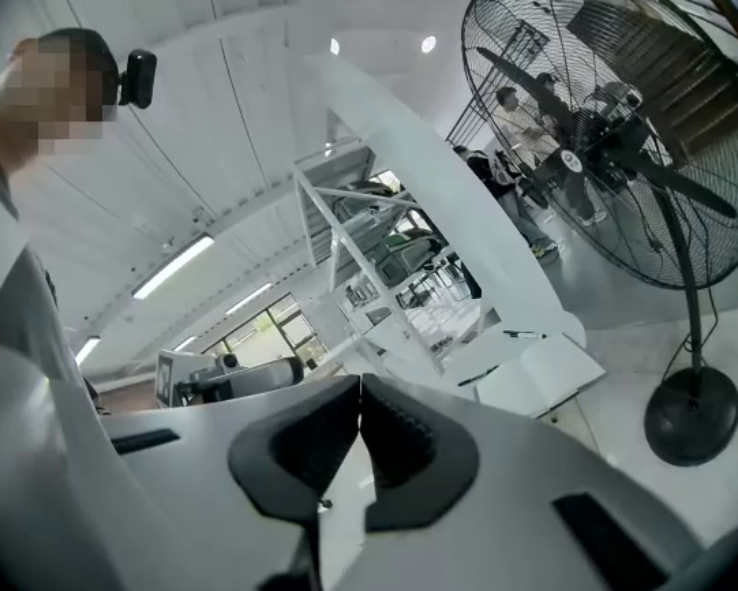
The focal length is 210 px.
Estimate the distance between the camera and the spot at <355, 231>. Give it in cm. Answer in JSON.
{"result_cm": 125.1}
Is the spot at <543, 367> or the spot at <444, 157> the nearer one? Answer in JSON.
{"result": "spot at <543, 367>"}
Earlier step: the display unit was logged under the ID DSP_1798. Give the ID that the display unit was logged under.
DSP_1798
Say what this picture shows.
A tilted wide-angle view from a gripper shows a white workshop-like room with a table, a large black standing fan and several people.
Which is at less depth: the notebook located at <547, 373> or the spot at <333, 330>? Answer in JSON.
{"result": "notebook located at <547, 373>"}
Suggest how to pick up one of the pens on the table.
Grip it gently across the middle of its barrel.
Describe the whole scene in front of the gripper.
The view is tilted and shows a bright indoor space with a white ceiling, strip lights and a white table holding an open book with blank pages and pens. A large black fan stands on the right with several people behind it, and a person with a blurred face and something black on their head is at the upper left. The closed black gripper fingers are at the bottom.
